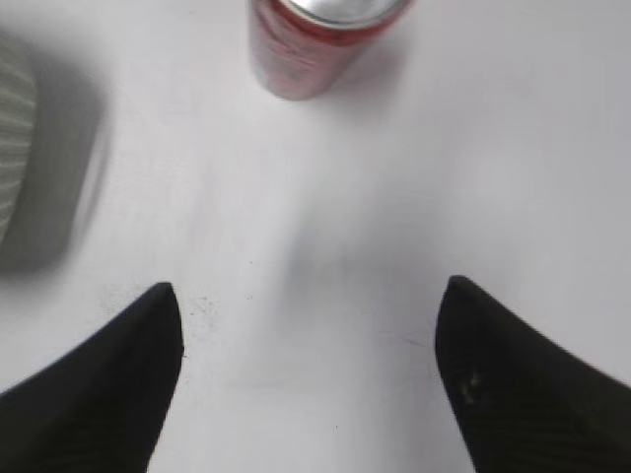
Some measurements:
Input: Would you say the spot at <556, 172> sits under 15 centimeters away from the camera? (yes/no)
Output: no
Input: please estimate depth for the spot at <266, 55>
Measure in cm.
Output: about 21.1 centimeters
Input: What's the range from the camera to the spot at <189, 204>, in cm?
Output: about 28.0 centimeters
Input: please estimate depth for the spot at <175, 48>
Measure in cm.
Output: about 26.9 centimeters
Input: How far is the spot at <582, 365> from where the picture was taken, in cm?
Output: about 8.2 centimeters
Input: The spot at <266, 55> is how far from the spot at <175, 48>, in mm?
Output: about 85 millimeters
